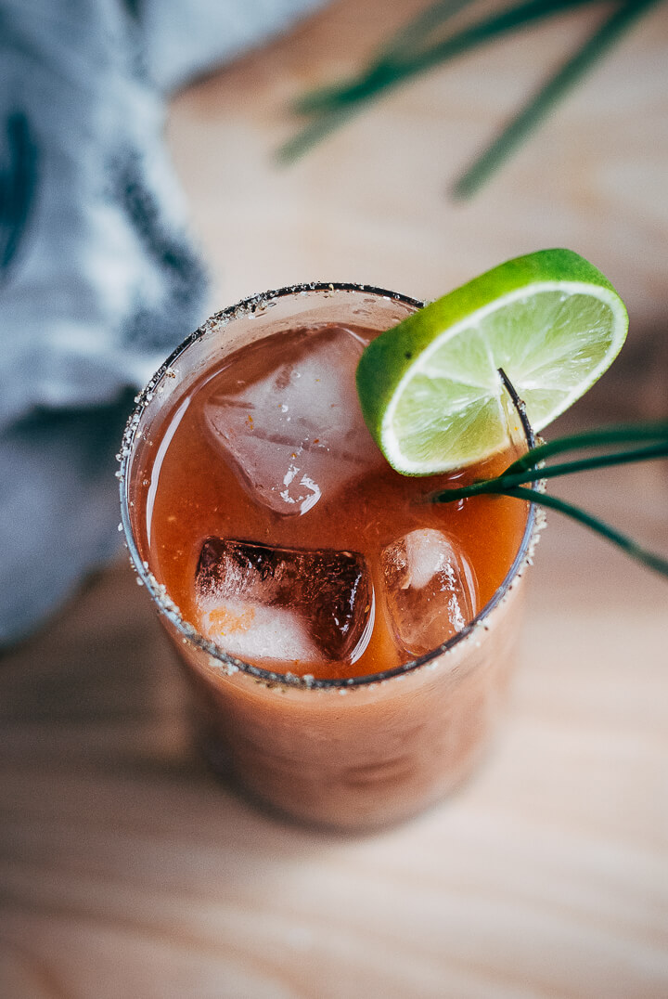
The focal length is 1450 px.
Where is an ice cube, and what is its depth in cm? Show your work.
Position in the image: (295, 418)
Edges: (276, 512), (311, 330)
Size in the image = √((311 − 276)² + (512 − 330)²) = 185 px
Physical size ≈ 3.9 cm
Distance from the camera = focal length × physical size / size in the image = 1450 × 3.9 / 185 = 30.6 cm
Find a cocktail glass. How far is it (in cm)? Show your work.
Position in the image: (311, 715)
Edges: (231, 307), (391, 823)
Size in the image = √((391 − 231)² + (823 − 307)²) = 540 px
Physical size ≈ 11.0 cm
Distance from the camera = focal length × physical size / size in the image = 1450 × 11.0 / 540 = 29.5 cm
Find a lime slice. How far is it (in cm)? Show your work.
Position in the image: (470, 350)
Edges: (370, 430), (610, 286)
Size in the image = √((610 − 370)² + (430 − 286)²) = 280 px
Physical size ≈ 5.3 cm
Distance from the camera = focal length × physical size / size in the image = 1450 × 5.3 / 280 = 27.4 cm
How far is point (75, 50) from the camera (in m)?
0.348
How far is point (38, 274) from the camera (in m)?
0.335
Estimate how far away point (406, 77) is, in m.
0.381
